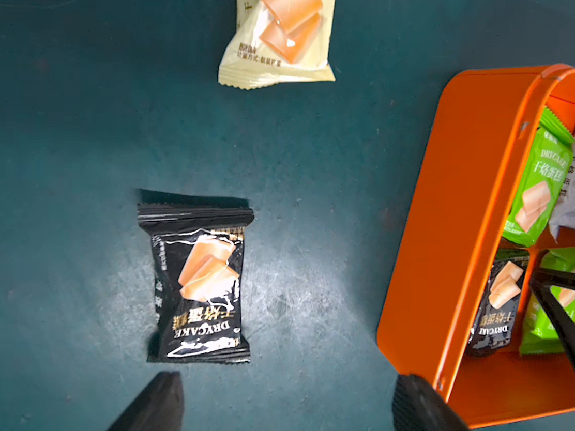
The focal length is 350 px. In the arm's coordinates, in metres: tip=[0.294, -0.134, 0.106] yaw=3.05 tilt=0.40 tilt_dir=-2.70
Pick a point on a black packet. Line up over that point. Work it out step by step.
Black packet: pixel (197, 235)
Where the gripper would land: (233, 268)
Gap right in the picture ~ -0.016 m
Gap up in the picture ~ 0.018 m
Picture right, in the arm's axes = (cos(yaw), sin(yaw)) = (cos(3.05), sin(3.05)) = (-0.996, 0.091)
Picture up, in the arm's axes = (-sin(yaw), cos(yaw)) = (-0.091, -0.996)
Move = gap right * picture right + gap up * picture up = -0.016 * (-0.996, 0.091) + 0.018 * (-0.091, -0.996) = (0.014, -0.019) m
Target = tip + move = (0.294, -0.134) + (0.014, -0.019) = (0.308, -0.153) m
Distance to move = sqrt(0.014**2 + (-0.019)**2) = 0.024 m
Lined up to begin with (within 0.02 m)? 0.024 >= 0.02, so no
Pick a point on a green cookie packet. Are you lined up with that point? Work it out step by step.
Green cookie packet: pixel (551, 153)
Where the gripper would land: (233, 268)
Gap right in the picture ~ 0.203 m
Gap up in the picture ~ 0.043 m
Picture right, in the arm's axes = (cos(yaw), sin(yaw)) = (cos(3.05), sin(3.05)) = (-0.996, 0.091)
Picture up, in the arm's axes = (-sin(yaw), cos(yaw)) = (-0.091, -0.996)
Move = gap right * picture right + gap up * picture up = 0.203 * (-0.996, 0.091) + 0.043 * (-0.091, -0.996) = (-0.206, -0.024) m
Target = tip + move = (0.294, -0.134) + (-0.206, -0.024) = (0.088, -0.158) m
Distance to move = sqrt((-0.206)**2 + (-0.024)**2) = 0.207 m
Lined up (within 0.02 m)? 0.207 >= 0.02, so no
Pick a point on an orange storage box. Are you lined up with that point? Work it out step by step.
Orange storage box: pixel (503, 387)
Where the gripper would land: (233, 268)
Gap right in the picture ~ 0.172 m
Gap up in the picture ~ -0.100 m
Picture right, in the arm's axes = (cos(yaw), sin(yaw)) = (cos(3.05), sin(3.05)) = (-0.996, 0.091)
Picture up, in the arm's axes = (-sin(yaw), cos(yaw)) = (-0.091, -0.996)
Move = gap right * picture right + gap up * picture up = 0.172 * (-0.996, 0.091) + (-0.100) * (-0.091, -0.996) = (-0.162, 0.115) m
Target = tip + move = (0.294, -0.134) + (-0.162, 0.115) = (0.132, -0.019) m
Distance to move = sqrt((-0.162)**2 + 0.115**2) = 0.199 m
Lined up (within 0.02 m)? 0.199 >= 0.02, so no
